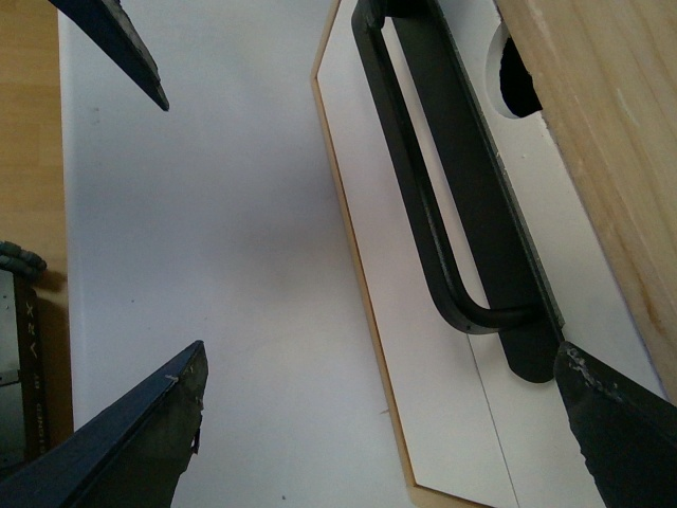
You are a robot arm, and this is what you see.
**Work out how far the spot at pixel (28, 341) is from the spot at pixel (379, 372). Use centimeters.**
Straight line: 77.9 centimeters.

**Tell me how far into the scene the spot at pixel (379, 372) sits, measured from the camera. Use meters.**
Estimated at 0.301 meters.

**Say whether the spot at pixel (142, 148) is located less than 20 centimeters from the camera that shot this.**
no

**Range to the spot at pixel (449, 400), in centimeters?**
Somewhere near 21.8 centimeters.

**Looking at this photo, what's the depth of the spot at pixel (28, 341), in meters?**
Roughly 0.780 meters.

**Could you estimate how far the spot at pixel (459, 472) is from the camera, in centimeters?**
I'd say 21.4 centimeters.

